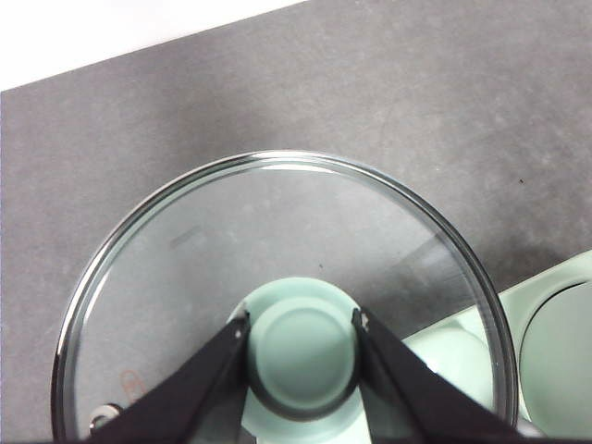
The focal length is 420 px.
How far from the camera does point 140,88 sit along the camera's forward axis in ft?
1.420

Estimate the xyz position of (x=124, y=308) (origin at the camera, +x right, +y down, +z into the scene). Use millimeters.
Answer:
(-151, 73, 357)

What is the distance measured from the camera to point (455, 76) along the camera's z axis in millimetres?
463

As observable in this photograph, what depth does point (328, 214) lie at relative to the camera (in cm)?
38.4

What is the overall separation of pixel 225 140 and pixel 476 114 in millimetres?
265

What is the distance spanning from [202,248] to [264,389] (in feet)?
0.914

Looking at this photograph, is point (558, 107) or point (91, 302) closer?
point (91, 302)

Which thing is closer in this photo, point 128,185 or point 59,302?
point 59,302

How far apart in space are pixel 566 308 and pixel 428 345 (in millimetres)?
110

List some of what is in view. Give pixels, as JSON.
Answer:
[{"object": "glass lid", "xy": [278, 232]}]

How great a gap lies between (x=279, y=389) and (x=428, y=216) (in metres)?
0.091

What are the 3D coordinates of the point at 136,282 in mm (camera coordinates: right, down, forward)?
(-141, 51, 357)

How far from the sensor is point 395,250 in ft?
1.250

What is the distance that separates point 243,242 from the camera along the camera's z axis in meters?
0.372

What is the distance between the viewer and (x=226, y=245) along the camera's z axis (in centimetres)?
36.9

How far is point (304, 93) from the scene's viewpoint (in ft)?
1.455

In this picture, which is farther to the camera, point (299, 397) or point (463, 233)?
point (463, 233)

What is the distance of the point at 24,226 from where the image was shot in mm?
378
